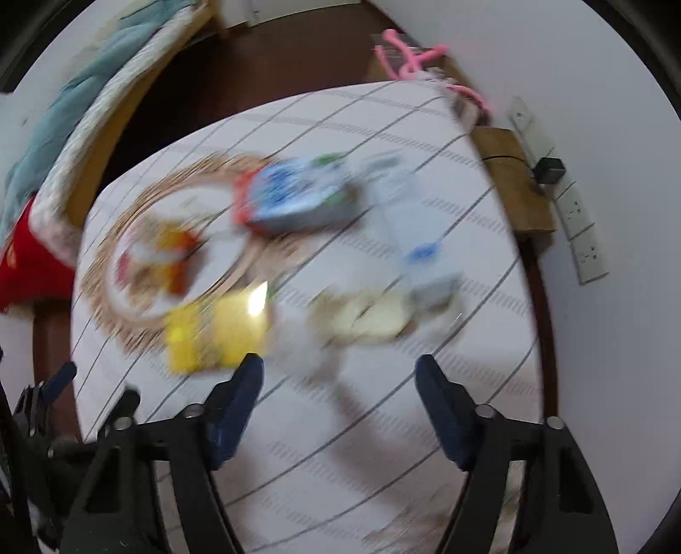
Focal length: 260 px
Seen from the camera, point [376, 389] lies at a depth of 174 mm.
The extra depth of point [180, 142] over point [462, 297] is 91 mm.
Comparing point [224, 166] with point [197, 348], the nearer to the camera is point [197, 348].
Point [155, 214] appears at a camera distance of 244 mm.
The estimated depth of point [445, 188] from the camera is 196 mm.
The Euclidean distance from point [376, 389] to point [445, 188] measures 168 mm.
